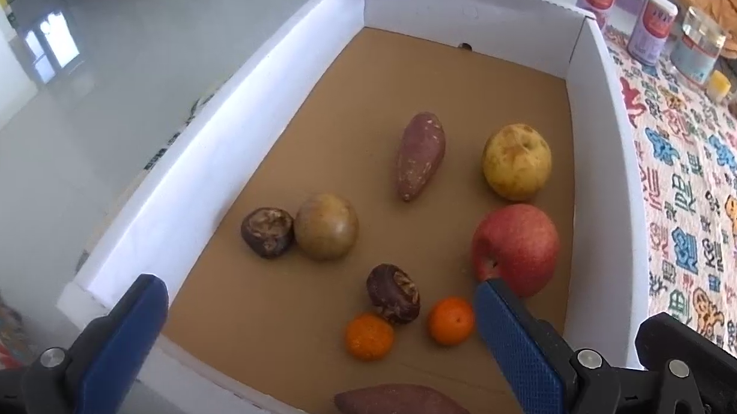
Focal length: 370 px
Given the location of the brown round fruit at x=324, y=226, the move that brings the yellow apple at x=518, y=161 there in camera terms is 15.2 cm to the left, 4.6 cm down and 0.5 cm back.
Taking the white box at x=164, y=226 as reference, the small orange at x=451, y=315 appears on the right side in the photo.
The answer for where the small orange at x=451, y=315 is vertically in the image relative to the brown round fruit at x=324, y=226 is down.
